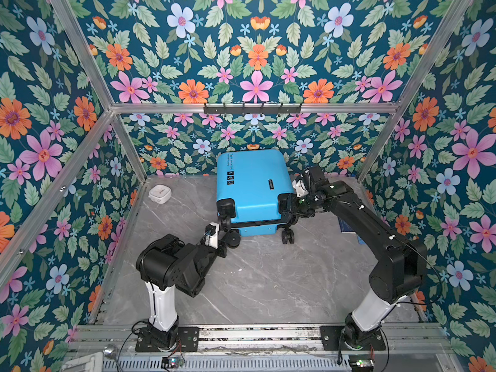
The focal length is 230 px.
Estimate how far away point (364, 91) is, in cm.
90.7
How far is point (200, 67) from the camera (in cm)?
83.2
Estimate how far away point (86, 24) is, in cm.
73.7
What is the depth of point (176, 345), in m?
0.73
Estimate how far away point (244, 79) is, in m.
0.87
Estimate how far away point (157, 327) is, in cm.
63.5
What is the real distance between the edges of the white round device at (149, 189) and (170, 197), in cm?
12.0
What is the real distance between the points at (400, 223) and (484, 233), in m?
0.34
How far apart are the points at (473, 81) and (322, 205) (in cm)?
57.4
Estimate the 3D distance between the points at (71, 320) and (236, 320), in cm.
54.9
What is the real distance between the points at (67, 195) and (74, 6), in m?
0.59
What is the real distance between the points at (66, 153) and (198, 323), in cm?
71.6
